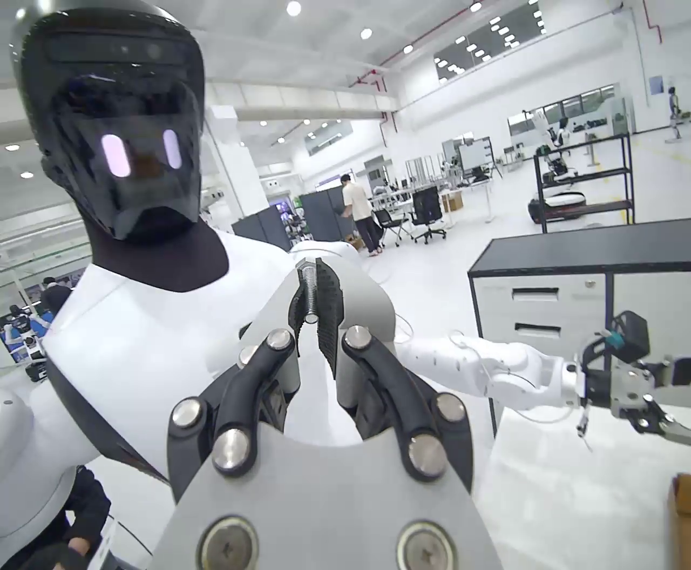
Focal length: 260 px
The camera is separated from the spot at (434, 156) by 22 feet.
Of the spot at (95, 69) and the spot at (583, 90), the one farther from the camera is the spot at (583, 90).
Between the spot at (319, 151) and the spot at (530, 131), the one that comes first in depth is the spot at (530, 131).
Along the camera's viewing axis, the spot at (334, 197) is 16 feet out.
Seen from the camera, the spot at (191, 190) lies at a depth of 1 foot.
